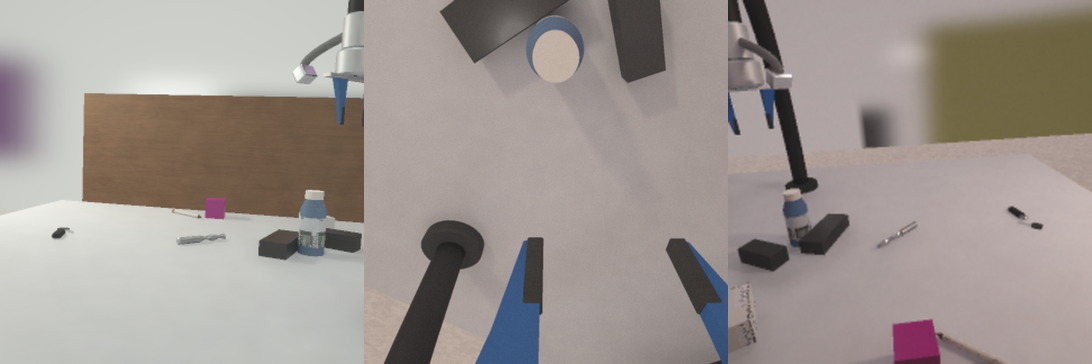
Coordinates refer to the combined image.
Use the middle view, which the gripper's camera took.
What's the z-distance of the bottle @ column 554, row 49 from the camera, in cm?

approximately 16.3 cm

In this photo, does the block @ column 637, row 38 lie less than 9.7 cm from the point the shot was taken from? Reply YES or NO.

NO

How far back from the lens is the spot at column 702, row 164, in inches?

approximately 12.9 in

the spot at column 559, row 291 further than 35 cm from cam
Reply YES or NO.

YES

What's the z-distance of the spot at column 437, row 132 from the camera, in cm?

approximately 31.0 cm

